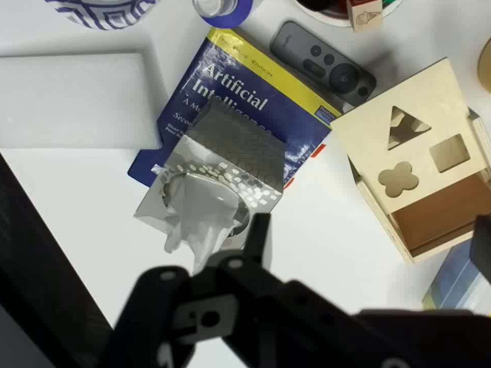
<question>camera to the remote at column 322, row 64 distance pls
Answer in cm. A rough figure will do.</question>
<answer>~47 cm</answer>
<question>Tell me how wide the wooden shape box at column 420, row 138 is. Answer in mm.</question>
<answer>~137 mm</answer>
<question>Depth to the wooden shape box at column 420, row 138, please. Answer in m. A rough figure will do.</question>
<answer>~0.39 m</answer>
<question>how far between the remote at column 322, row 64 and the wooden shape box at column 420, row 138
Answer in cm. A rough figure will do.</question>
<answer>~16 cm</answer>
